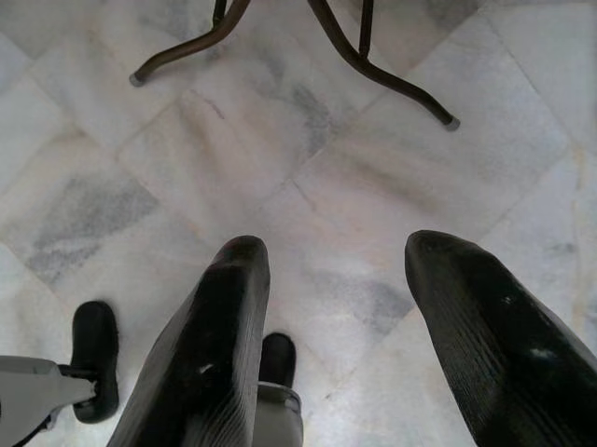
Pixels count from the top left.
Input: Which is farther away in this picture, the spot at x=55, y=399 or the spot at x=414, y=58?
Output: The spot at x=414, y=58
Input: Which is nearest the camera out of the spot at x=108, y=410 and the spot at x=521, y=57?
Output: The spot at x=108, y=410
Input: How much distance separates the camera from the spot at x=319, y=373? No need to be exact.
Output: 635 mm
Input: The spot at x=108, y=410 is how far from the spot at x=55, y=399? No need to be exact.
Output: 140 mm
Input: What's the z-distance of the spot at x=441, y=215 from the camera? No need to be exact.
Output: 687 mm
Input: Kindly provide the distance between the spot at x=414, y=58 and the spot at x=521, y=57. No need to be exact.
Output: 215 mm
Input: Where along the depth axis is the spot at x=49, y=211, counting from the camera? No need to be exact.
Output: 693 mm
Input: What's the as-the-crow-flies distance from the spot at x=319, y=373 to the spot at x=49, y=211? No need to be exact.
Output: 567 mm
